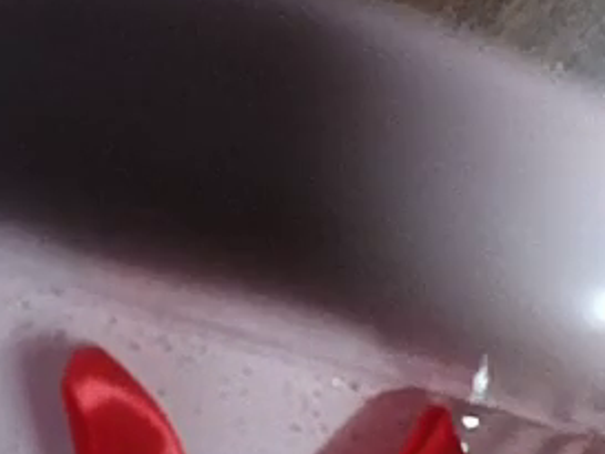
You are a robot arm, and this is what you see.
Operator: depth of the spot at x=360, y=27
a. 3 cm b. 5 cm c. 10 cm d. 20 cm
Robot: c.
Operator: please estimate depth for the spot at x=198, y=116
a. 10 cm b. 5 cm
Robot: a.
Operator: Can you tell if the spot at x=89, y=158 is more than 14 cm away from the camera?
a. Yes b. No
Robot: b.
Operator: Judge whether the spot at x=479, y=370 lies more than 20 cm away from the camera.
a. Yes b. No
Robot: b.
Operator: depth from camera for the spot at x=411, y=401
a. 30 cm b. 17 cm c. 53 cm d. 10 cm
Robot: d.
